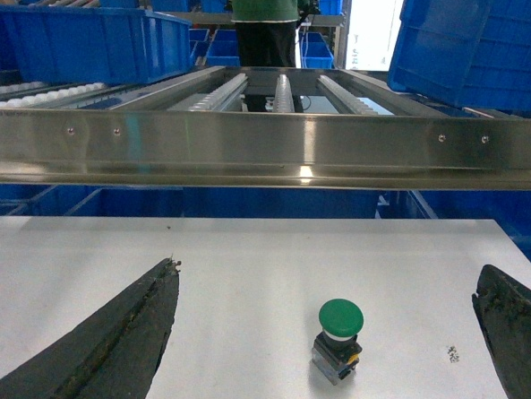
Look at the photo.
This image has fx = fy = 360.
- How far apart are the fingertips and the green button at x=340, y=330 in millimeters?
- 224 mm
